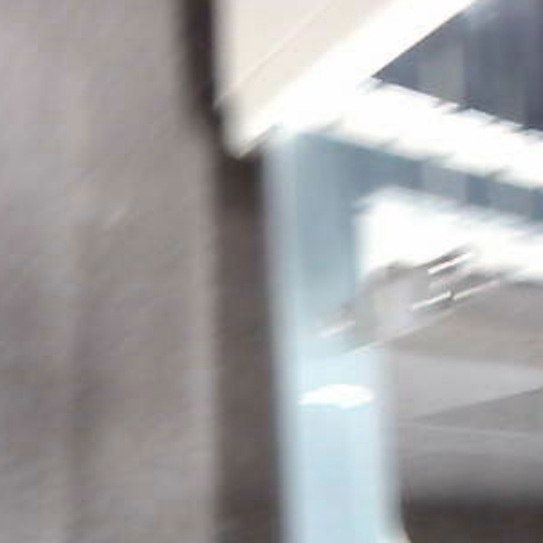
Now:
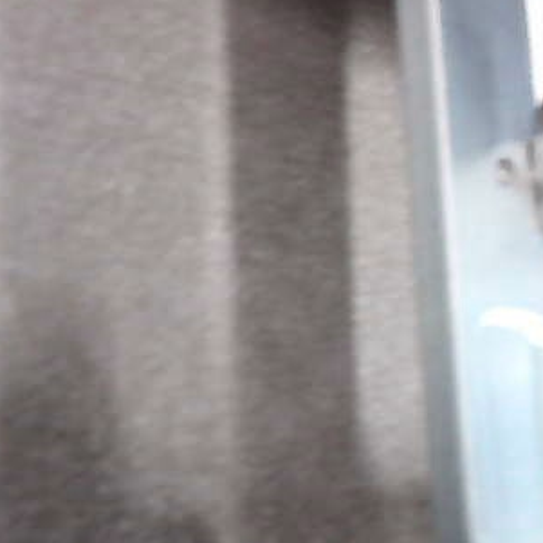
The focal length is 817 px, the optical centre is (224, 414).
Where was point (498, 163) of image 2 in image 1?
[340, 310]
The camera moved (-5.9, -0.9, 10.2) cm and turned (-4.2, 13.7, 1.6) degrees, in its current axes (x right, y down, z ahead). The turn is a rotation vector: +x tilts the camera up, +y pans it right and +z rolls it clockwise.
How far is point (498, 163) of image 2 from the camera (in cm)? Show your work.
Same point in image 1: (340, 310)
Lens distortion: small
Corrected for the turn = (340, 310) rotated by (4.2, -13.7, -1.6) degrees = (140, 248)
Shift in x = 140 − 498 = -358 px
Pixels from centre = 140 − 224 = -84 px
Depth = (focal length × move right − pixels from centre × move ahead) / shift = (817 × (-5.9) − (-84) × 10.2) / (-358) = (-4820.3 − (-856.8)) / (-358) = -3963.5 / (-358) = 11.1 cm
